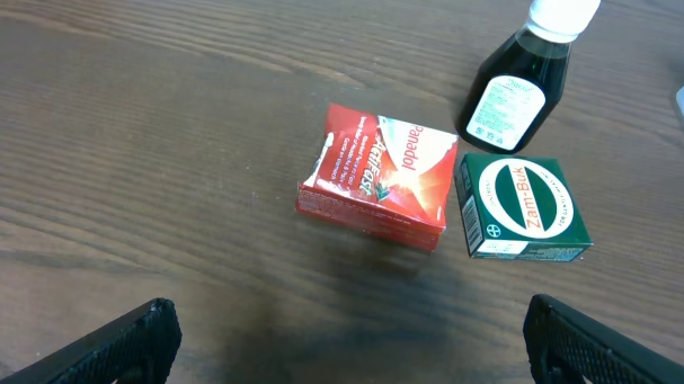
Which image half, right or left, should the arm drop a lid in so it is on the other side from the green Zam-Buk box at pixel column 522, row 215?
left
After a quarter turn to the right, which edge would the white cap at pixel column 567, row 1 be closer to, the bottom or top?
bottom
